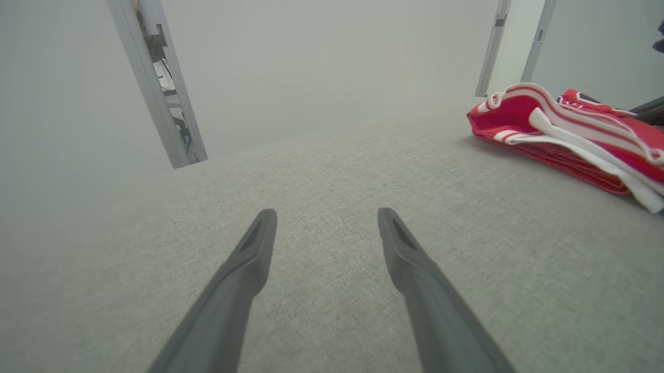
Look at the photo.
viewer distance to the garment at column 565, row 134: 21 centimetres
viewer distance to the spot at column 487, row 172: 22 centimetres
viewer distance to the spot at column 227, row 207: 19 centimetres
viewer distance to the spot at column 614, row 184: 19 centimetres
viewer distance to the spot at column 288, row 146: 30 centimetres
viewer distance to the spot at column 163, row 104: 47 centimetres
